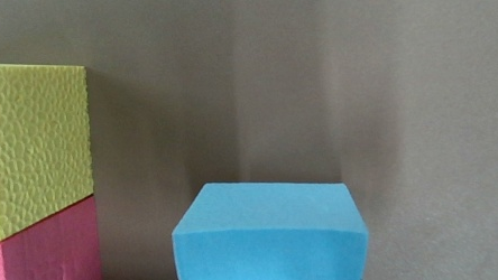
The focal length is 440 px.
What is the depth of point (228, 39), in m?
0.185
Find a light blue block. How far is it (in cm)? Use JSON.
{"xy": [270, 255], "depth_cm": 12.8}
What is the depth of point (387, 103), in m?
0.182
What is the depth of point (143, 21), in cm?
18.8
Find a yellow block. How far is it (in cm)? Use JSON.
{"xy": [14, 132], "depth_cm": 15.4}
